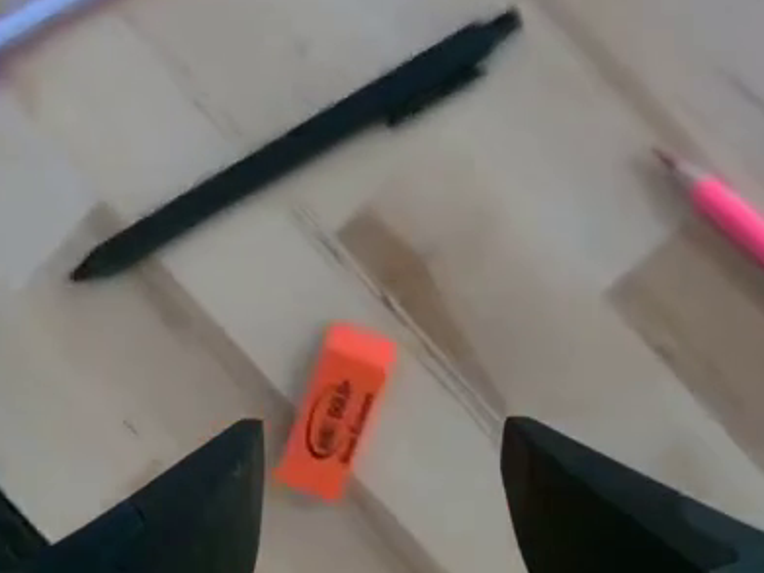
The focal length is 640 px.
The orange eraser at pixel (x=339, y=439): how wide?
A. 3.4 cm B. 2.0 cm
B

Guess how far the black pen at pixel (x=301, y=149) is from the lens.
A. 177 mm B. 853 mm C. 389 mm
A

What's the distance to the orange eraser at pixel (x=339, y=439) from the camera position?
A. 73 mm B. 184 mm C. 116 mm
B

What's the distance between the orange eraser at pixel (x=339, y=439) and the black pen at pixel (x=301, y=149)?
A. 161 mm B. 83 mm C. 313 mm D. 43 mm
B

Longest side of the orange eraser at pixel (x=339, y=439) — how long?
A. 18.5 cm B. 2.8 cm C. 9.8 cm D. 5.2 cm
D

